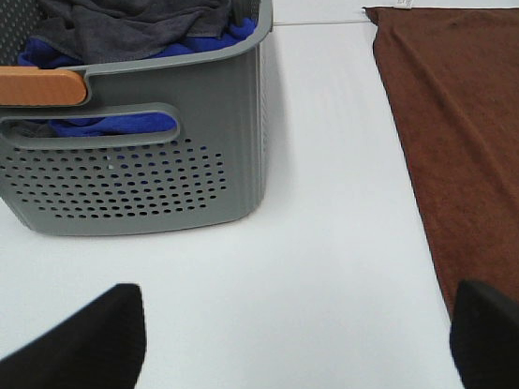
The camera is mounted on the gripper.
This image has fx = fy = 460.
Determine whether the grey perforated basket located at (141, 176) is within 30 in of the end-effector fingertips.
yes

